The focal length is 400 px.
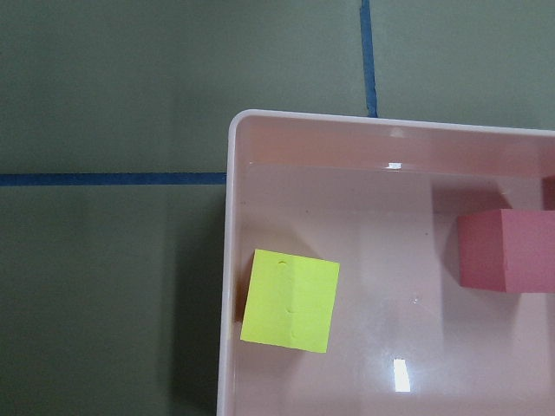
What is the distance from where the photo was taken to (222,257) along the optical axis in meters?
0.340

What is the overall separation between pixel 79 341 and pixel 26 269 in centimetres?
7.2

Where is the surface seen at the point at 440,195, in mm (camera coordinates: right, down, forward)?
(147, -13, 363)

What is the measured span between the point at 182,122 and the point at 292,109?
9.8cm

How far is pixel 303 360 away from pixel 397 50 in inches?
11.49

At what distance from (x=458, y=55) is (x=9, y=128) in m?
0.407

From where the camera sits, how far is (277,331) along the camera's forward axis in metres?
0.278

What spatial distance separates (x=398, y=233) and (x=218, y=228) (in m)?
0.157

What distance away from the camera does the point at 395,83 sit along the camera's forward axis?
0.374 metres

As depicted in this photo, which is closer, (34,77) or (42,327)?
(42,327)

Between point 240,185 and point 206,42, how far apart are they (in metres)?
0.137

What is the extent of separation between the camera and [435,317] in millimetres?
350

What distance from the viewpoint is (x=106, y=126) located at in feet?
1.126

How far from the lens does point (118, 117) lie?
345 millimetres

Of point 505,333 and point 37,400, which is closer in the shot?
point 37,400

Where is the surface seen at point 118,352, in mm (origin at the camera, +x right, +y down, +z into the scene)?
(-128, 114, 325)

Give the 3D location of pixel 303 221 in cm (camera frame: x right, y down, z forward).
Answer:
(2.2, 1.0, 34.8)

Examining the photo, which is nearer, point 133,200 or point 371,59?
point 133,200

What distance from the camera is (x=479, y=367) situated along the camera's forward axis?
0.349 metres

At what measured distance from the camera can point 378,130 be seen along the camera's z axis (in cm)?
27.1

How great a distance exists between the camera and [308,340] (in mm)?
279
